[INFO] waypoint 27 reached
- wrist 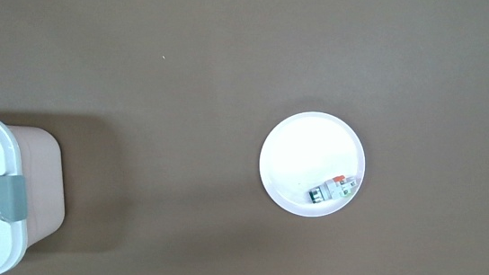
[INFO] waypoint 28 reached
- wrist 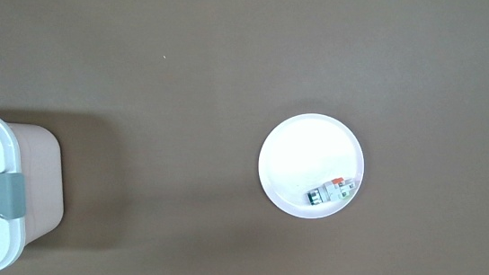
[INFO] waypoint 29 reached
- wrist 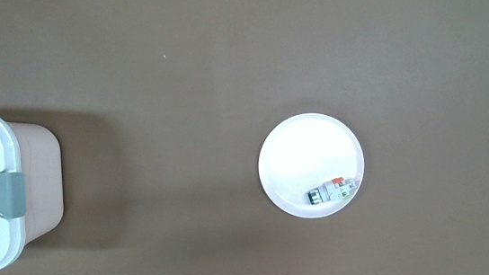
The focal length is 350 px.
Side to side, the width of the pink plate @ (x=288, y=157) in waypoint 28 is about 7.3in.
